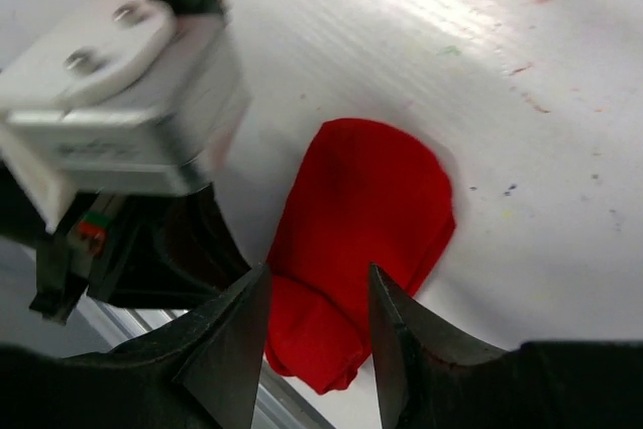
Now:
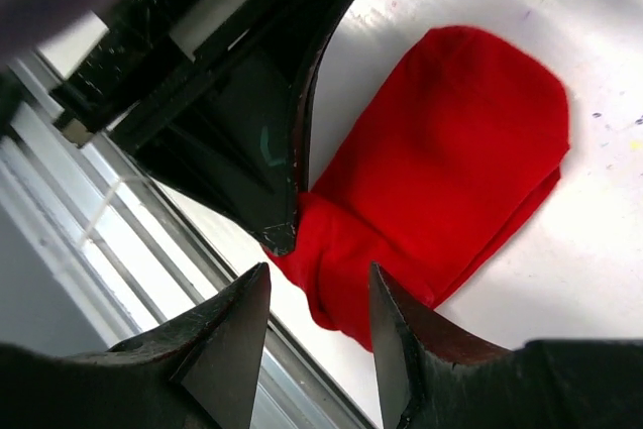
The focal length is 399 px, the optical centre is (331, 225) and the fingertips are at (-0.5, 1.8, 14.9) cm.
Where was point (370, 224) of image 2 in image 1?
[311, 286]
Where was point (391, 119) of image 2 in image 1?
[308, 198]
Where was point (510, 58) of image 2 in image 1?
[391, 136]
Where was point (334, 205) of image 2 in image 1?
[280, 277]
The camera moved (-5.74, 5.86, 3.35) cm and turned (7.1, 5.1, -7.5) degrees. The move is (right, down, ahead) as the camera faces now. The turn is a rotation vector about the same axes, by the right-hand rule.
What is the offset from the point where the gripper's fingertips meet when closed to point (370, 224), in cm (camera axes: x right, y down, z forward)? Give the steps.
Same point in image 1: (311, 286)
Lens distortion: small
Without the rotation = (311, 286) rotated by (-7.1, -5.1, 7.5) degrees = (263, 333)
Parallax in y = 333 − 224 = 109 px
Pixels from centre = 333 − 225 = 108 px
Depth = (focal length × move down − pixels from centre × move ahead) ÷ parallax = (399 × 5.86 − 108 × 3.35) ÷ 109 = (2338.14 − 361.8) ÷ 109 = 1976.34 ÷ 109 = 18.1 cm
Right of the camera = (x − centre x) × depth ÷ focal length = (370 − 331) × 18.1 ÷ 399 = 1.8 cm
Down from the camera = (y − centre y) × depth ÷ focal length = (224 − 225) × 18.1 ÷ 399 = 0.0 cm
Offset = (right, down, depth) − fingertips = (1.8, 0.0, 18.1) − (-0.5, 1.8, 14.9) = (2.3, -1.8, 3.2) cm
Between the fingers? no
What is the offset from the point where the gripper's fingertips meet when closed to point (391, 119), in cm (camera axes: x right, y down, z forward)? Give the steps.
Same point in image 1: (308, 198)
Lens distortion: small
Without the rotation = (308, 198) rotated by (-7.1, -5.1, 7.5) degrees = (273, 242)
Parallax in y = 242 − 119 = 123 px
Pixels from centre = 242 − 225 = 17 px
Depth = (focal length × move down − pixels from centre × move ahead) ÷ parallax = (399 × 5.86 − 17 × 3.35) ÷ 123 = (2338.14 − 56.95) ÷ 123 = 2281.19 ÷ 123 = 18.5 cm
Right of the camera = (x − centre x) × depth ÷ focal length = (391 − 331) × 18.5 ÷ 399 = 2.8 cm
Down from the camera = (y − centre y) × depth ÷ focal length = (119 − 225) × 18.5 ÷ 399 = -4.9 cm
Offset = (right, down, depth) − fingertips = (2.8, -4.9, 18.5) − (-0.5, 1.8, 14.9) = (3.3, -6.7, 3.6) cm
Between the fingers? no
